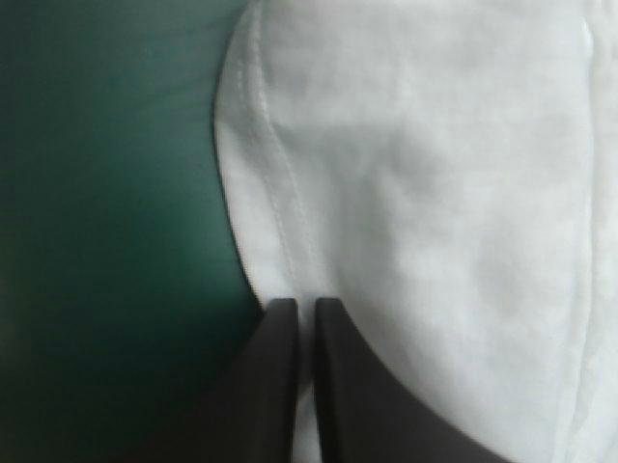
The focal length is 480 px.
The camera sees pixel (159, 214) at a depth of 10 cm.
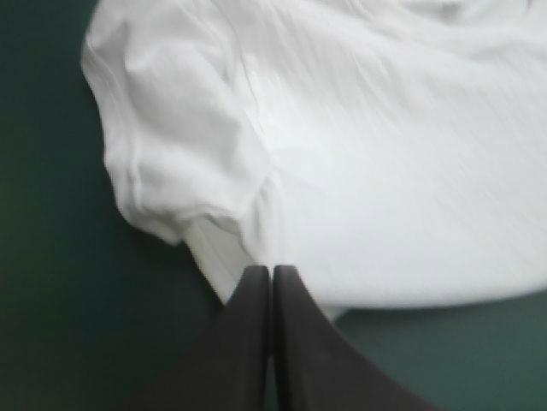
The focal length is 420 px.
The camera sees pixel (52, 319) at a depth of 20 cm.
